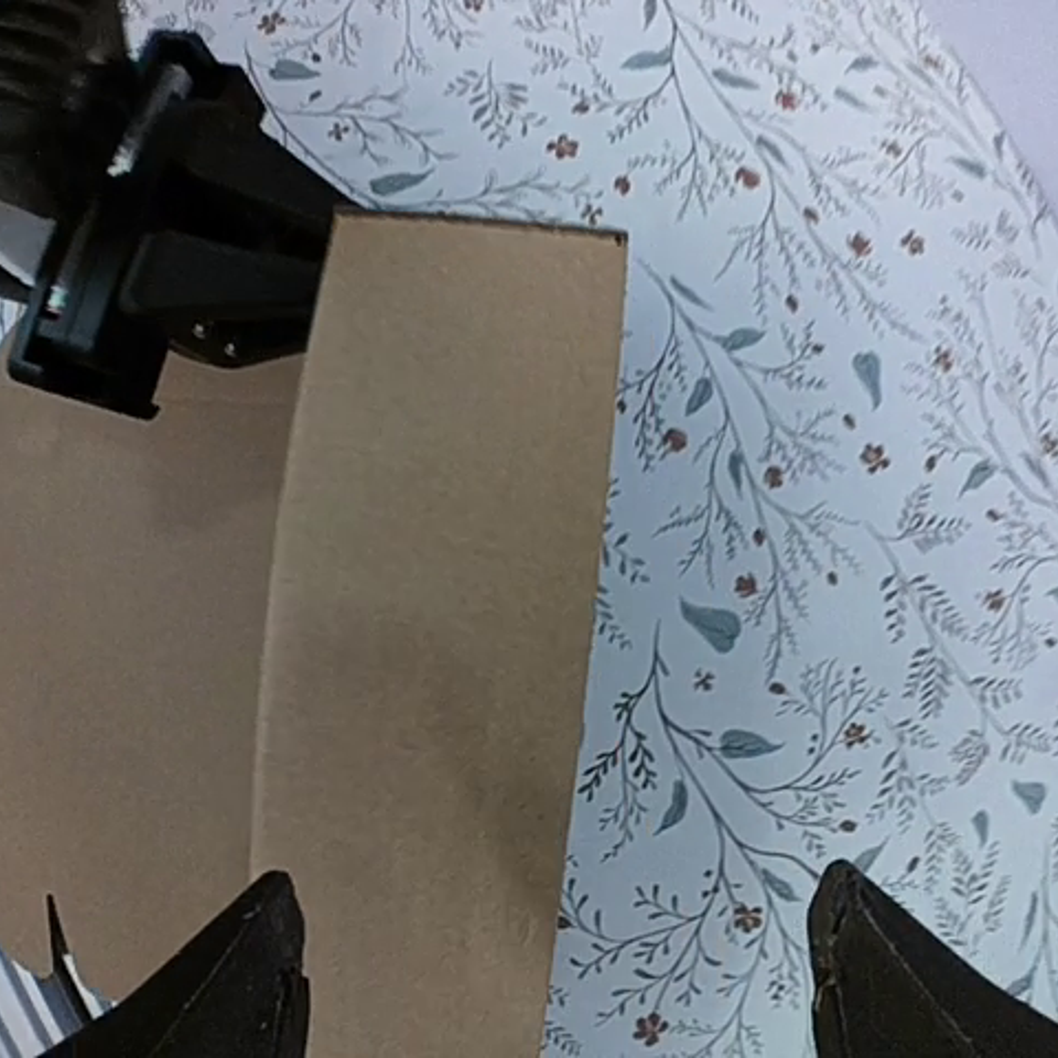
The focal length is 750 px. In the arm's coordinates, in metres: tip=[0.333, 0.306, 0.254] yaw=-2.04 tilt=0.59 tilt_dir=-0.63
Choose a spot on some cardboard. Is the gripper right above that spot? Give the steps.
Cardboard: pixel (384, 655)
Going straight down, the gripper lands at: (529, 832)
Error right in the image ≈ -0.027 m
Error up in the image ≈ 0.036 m
Image right, in the arm's axes = (cos(yaw), sin(yaw)) = (cos(-2.04), sin(-2.04)) = (-0.452, -0.892)
Image up, in the arm's axes = (-sin(yaw), cos(yaw)) = (0.892, -0.452)
Move = error right × image right + error up × image up = -0.027 × (-0.452, -0.892) + 0.036 × (0.892, -0.452) = (0.044, 0.008) m
Target = tip + move = (0.333, 0.306) + (0.044, 0.008) = (0.377, 0.314) m
Distance to move = √(0.044² + 0.008²) = 0.045 m
Lined up (within 0.02 m)? 0.045 ≥ 0.02, so no
